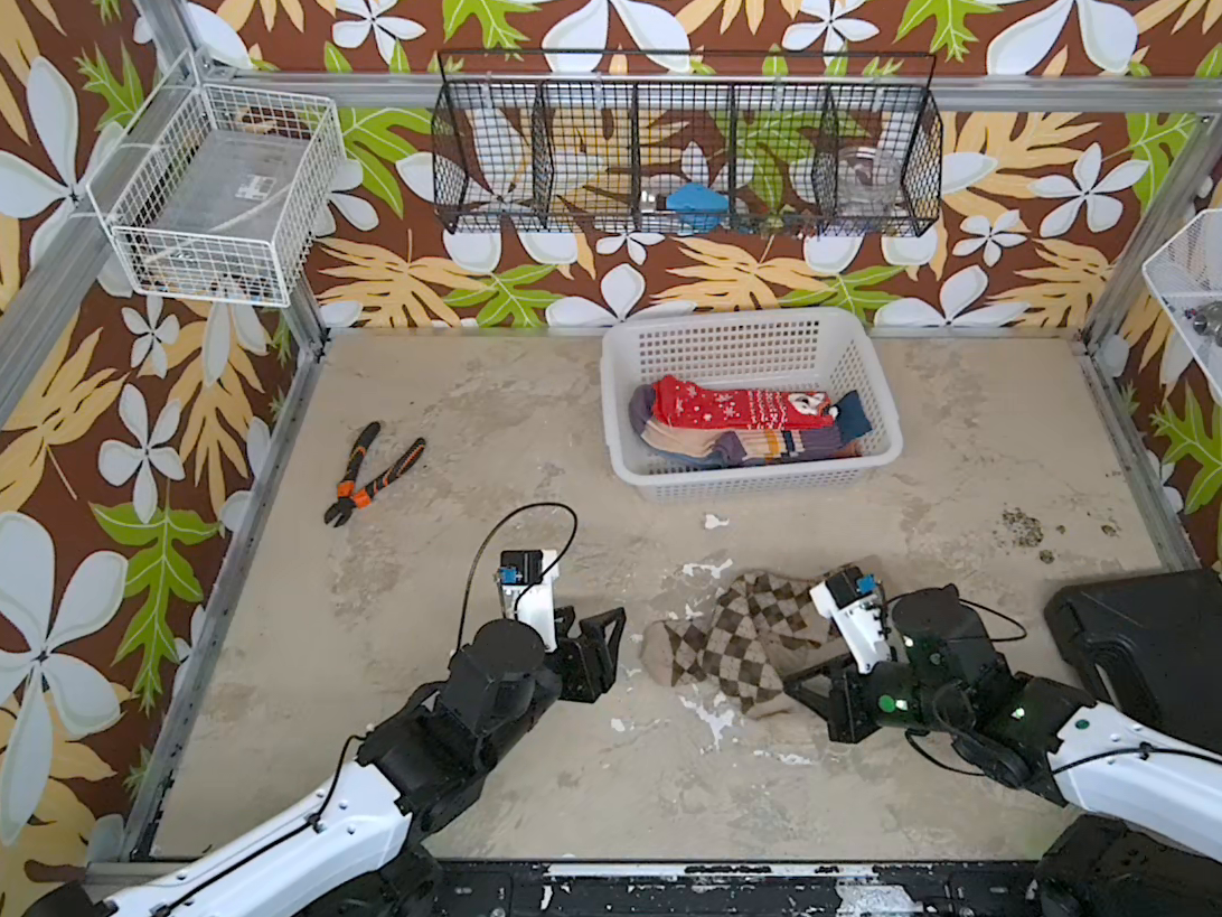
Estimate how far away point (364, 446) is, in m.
1.08
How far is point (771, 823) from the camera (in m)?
0.81
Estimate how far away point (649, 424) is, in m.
1.05
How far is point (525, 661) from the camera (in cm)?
62.8
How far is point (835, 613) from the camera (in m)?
0.77
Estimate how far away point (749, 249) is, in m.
1.16
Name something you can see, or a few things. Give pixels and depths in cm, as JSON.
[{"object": "beige purple striped sock", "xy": [842, 437], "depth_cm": 104.9}, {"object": "black metal base rail", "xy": [992, 911], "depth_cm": 75.4}, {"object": "white plastic laundry basket", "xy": [754, 395], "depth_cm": 109.9}, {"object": "orange black cutting pliers", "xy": [350, 496], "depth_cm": 103.4}]
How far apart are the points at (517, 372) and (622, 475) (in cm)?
32.0
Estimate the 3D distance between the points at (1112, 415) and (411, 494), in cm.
98.2
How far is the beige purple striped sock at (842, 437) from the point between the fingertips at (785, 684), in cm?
34.8
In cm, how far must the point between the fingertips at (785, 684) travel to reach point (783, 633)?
9.8
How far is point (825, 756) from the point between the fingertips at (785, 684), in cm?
10.0
